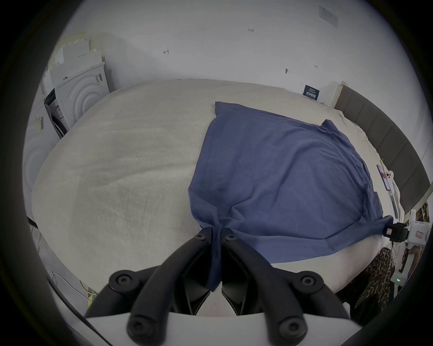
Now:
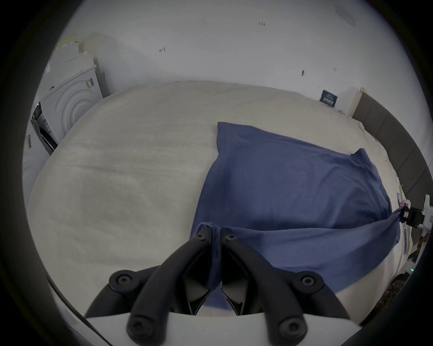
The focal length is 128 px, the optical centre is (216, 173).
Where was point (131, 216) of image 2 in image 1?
[161, 144]
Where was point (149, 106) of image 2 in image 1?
[162, 94]
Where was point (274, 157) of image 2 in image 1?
[253, 118]
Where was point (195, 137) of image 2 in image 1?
[201, 109]
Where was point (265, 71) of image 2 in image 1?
[253, 70]
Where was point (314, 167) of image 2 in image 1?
[282, 125]
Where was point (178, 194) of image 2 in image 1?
[194, 132]
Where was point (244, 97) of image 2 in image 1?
[234, 89]
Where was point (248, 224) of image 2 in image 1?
[236, 143]
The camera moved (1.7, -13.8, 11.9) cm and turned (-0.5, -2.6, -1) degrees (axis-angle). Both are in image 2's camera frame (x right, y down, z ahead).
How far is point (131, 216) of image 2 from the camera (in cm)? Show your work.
In image 1: (161, 144)
Lens distortion: too large to triangulate
Depth by eye ~ 16.0 cm
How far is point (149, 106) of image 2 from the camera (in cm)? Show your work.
In image 1: (162, 94)
Lens distortion: too large to triangulate
Depth by eye ~ 39.2 cm
